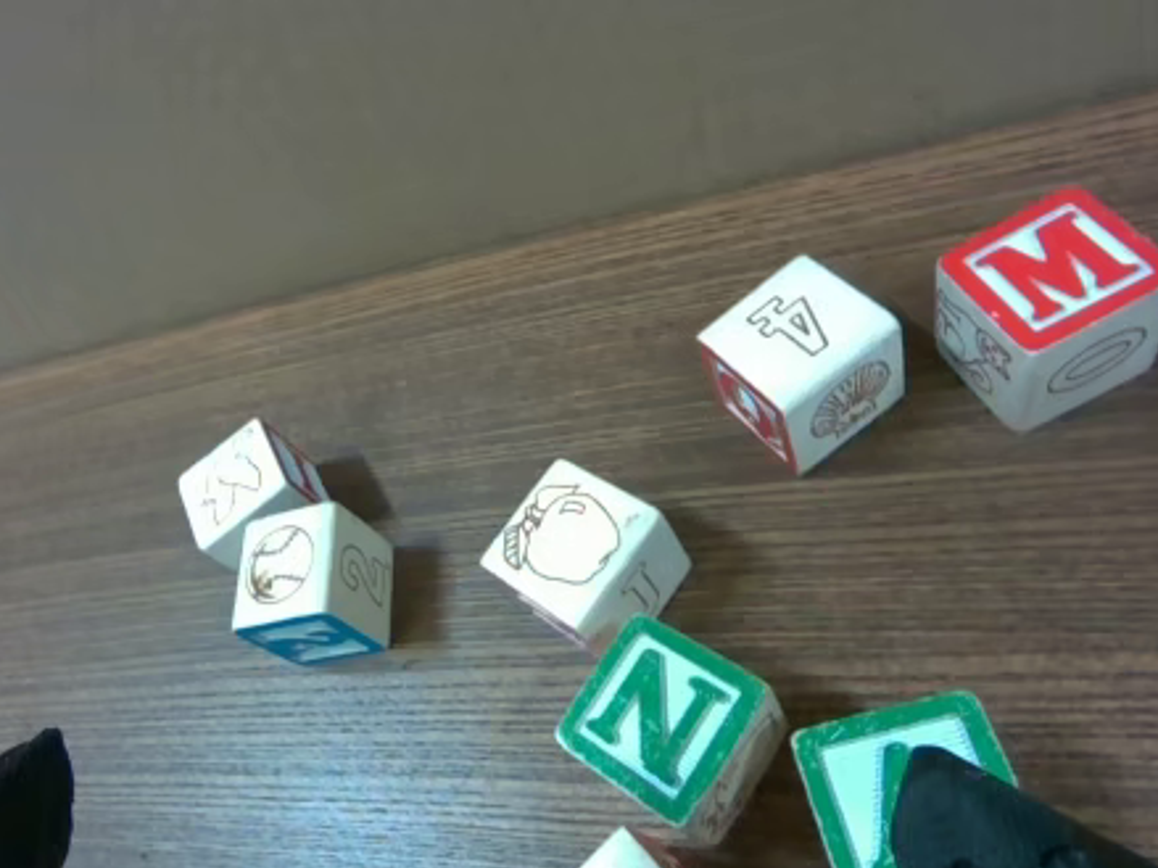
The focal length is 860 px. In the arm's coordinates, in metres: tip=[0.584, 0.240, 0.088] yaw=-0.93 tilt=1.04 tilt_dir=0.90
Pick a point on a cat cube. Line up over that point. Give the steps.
Cat cube: pixel (312, 602)
Spot straight below the gripper: (631, 862)
Error right in the picture ≈ -0.072 m
Error up in the picture ≈ 0.060 m
Picture right, in the arm's axes = (cos(yaw), sin(yaw)) = (cos(-0.93), sin(-0.93)) = (0.598, -0.802)
Picture up, in the arm's axes = (-sin(yaw), cos(yaw)) = (0.802, 0.598)
Move = error right × picture right + error up × picture up = -0.072 × (0.598, -0.802) + 0.060 × (0.802, 0.598) = (0.005, 0.094) m
Target = tip + move = (0.584, 0.240) + (0.005, 0.094) = (0.589, 0.334) m
Distance to move = √(0.005² + 0.094²) = 0.094 m
Already lined up (within 0.02 m)? 0.094 ≥ 0.02, so no
